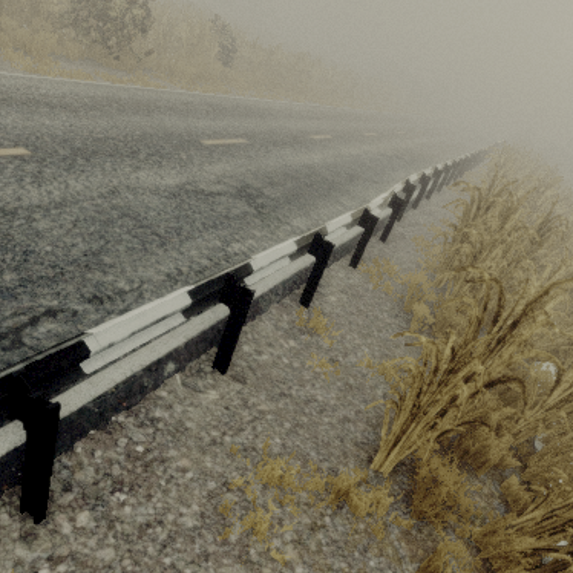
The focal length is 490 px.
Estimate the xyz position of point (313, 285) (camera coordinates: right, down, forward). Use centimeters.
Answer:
(34, 2, 608)

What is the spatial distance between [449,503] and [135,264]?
3.83 metres

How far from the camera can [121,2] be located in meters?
14.6

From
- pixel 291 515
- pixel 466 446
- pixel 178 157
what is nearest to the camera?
pixel 291 515

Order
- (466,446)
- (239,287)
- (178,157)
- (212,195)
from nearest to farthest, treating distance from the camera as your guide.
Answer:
(239,287)
(466,446)
(212,195)
(178,157)

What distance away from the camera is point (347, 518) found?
352 cm

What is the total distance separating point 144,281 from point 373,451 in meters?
2.82

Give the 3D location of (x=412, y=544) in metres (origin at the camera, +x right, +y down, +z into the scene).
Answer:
(0.96, 1.97, 3.50)

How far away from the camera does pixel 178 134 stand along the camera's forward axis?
10250 millimetres

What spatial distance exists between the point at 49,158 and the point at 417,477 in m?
6.11

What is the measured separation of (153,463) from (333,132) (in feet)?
52.8

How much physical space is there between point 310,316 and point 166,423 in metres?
2.70

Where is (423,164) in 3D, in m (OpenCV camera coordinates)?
(5.43, -4.67, 19.69)

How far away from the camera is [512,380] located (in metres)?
3.95

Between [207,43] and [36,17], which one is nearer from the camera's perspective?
[36,17]

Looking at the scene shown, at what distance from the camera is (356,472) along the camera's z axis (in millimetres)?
3936

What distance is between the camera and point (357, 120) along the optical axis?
24186 millimetres

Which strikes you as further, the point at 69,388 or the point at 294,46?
the point at 294,46

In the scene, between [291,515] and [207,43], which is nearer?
[291,515]

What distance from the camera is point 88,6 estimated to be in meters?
15.3

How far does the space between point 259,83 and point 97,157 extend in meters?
17.2

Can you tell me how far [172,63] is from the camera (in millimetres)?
17238

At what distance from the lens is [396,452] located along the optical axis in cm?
397
